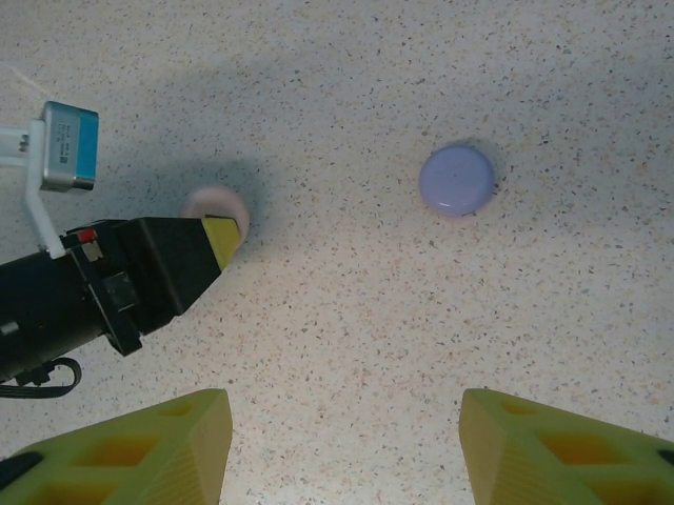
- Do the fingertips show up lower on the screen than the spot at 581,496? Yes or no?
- no
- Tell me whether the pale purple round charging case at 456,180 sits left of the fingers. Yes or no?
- no
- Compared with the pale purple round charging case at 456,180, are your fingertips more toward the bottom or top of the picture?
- bottom
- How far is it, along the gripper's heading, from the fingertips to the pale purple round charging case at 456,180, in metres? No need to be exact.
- 0.20 metres
